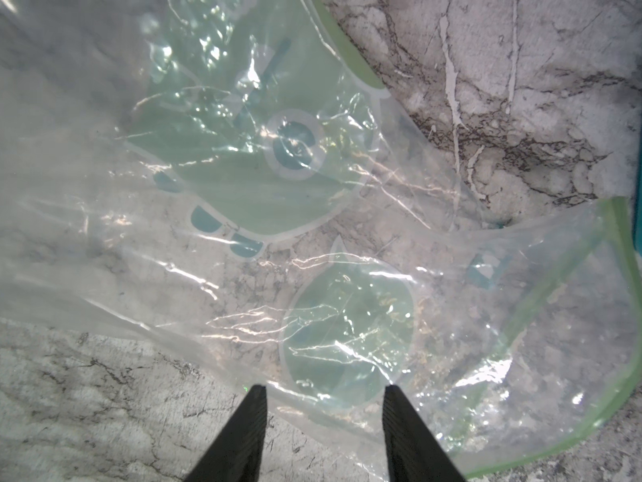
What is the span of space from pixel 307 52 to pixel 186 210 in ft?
0.43

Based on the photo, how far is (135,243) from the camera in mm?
184

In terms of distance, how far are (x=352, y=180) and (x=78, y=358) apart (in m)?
0.23

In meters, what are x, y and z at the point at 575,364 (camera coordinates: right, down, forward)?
(0.215, 0.098, 0.226)

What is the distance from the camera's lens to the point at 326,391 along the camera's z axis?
208mm

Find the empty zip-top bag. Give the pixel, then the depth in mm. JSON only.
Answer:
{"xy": [261, 187], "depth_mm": 189}

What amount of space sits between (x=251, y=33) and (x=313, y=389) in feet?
0.79

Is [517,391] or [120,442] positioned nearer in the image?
[120,442]

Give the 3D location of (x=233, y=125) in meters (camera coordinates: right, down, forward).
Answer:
(-0.059, -0.073, 0.183)

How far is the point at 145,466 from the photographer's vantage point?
7.90 inches

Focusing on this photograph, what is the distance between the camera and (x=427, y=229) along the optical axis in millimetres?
203

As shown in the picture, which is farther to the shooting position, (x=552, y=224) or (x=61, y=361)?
(x=552, y=224)

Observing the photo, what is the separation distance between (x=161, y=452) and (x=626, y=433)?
0.40 m

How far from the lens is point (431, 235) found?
0.20 metres

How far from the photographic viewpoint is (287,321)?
0.20 metres

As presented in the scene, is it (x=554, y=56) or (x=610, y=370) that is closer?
(x=554, y=56)

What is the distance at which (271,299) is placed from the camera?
19.7 centimetres

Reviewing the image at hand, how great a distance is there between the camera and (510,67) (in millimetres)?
198
